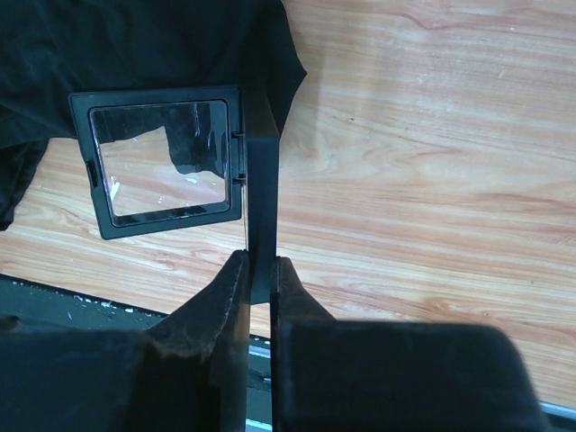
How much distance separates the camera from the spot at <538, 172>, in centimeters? ~21.7 centimeters.
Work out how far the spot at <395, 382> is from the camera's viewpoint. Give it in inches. ~1.2 inches.
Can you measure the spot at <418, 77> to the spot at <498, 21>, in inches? ~1.7 inches.
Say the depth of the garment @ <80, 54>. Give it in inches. ~8.3 inches.
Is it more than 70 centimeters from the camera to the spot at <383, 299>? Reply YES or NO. NO.
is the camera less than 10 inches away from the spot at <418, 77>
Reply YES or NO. YES.
